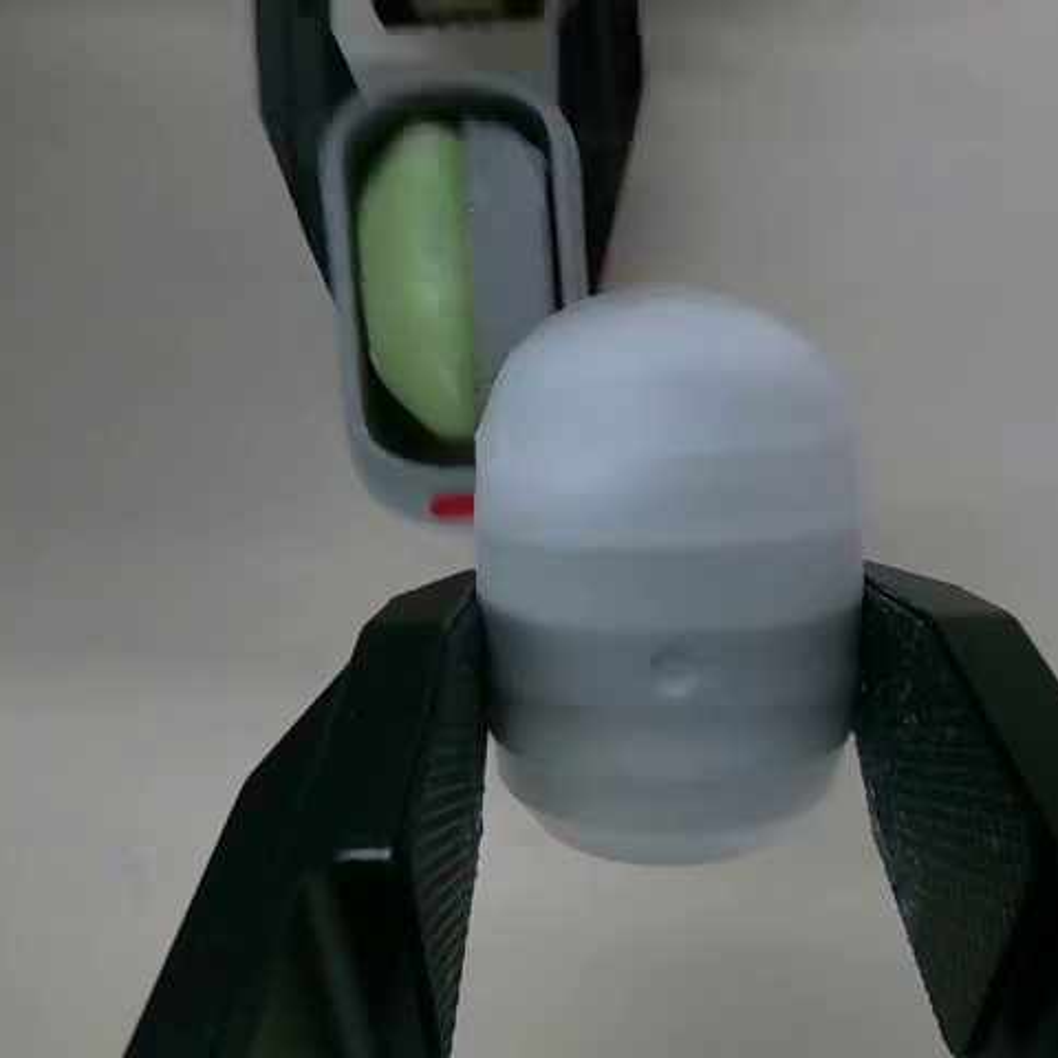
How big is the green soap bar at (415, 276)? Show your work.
Actual span ≈ 4.3 cm
Edge pixels: (410, 127), (420, 419)
Span in the image = √((420 - 410)² + (419 - 127)²) = 292 px
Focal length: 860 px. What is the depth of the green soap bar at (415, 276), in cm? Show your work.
Depth = focal length × actual span / span in the image = 860 × 4.3 / 292 = 12.7 cm
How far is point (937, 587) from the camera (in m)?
0.084
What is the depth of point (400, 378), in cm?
12.6
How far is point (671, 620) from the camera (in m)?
0.082
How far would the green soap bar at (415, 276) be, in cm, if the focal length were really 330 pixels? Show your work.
Depth = focal length × actual span / span in the image = 330 × 4.3 / 292 = 4.9 cm
